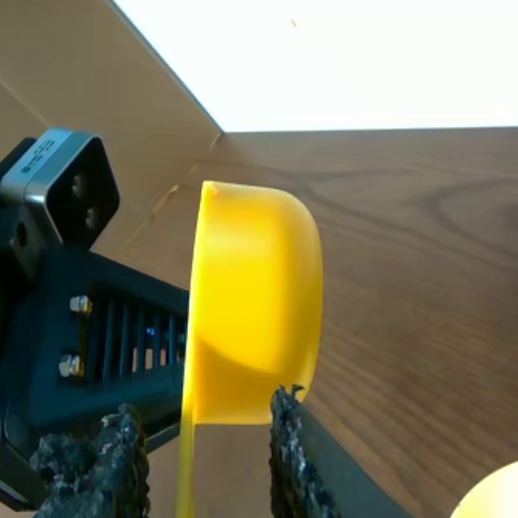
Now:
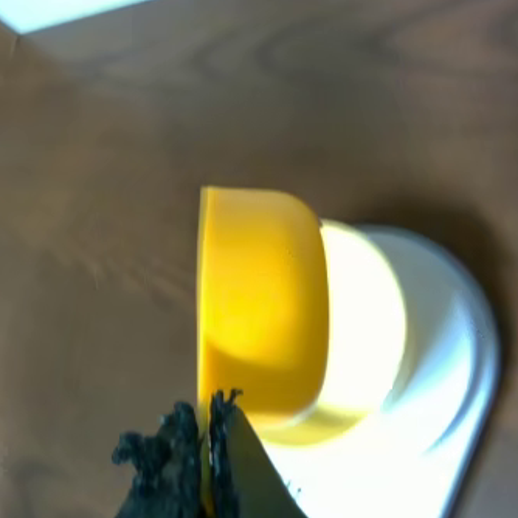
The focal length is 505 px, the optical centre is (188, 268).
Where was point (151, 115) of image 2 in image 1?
[361, 244]
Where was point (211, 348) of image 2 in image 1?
moved
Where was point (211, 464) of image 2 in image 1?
on the gripper
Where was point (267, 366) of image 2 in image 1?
moved
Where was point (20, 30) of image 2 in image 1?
[226, 128]
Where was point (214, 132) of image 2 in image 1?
[442, 283]
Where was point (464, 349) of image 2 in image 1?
out of view
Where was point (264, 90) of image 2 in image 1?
[517, 254]
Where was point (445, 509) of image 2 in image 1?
out of view
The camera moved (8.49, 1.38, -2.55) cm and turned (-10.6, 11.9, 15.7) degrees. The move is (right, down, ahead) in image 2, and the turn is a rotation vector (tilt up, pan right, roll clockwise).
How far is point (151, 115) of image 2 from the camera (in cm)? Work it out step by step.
Match in image 1: (361, 244)
Lens distortion: small
Corrected for the turn = (361, 244) rotated by (10.6, -11.9, -15.7) degrees = (230, 121)
Disparity in x = 230 - 151 = 79 px
Pixels from centre = 230 - 188 = 42 px
Depth = (focal length · move right - pixels from centre · move ahead) / disparity = (505 · 8.49 - 42 · (-2.55)) / 79 = (4287.45 - (-107.1)) / 79 = 4394.55 / 79 = 55.6 cm
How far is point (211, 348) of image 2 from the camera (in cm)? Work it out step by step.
Match in image 1: it moved, so can't triangulate
Depth by eye ≈ 11.3 cm
